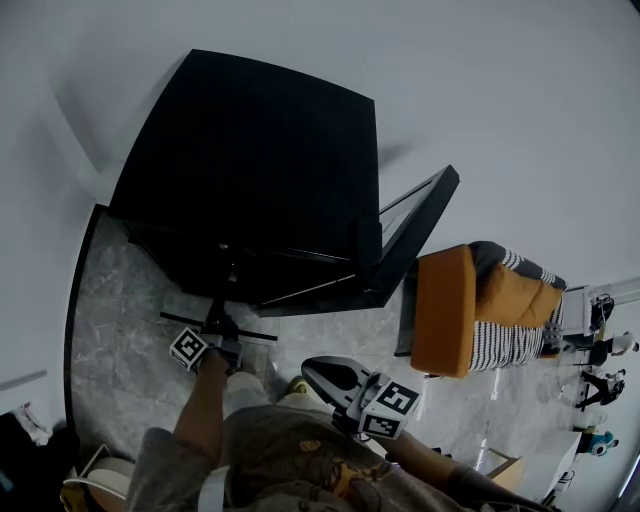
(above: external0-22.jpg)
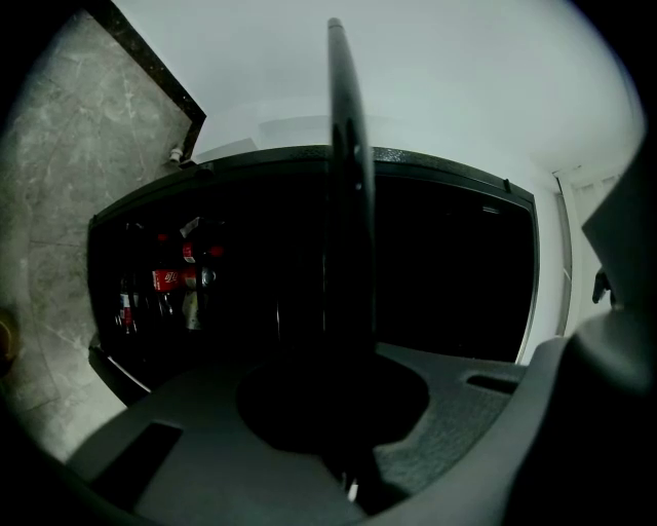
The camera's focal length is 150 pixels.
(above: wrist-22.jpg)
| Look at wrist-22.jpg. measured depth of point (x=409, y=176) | 13.7cm |
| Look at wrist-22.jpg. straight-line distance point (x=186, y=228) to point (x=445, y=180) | 39.5cm |
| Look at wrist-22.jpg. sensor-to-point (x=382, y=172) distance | 13.7cm |
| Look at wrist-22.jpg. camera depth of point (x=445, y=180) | 13.7cm |
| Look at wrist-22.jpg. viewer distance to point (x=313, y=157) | 13.3cm |
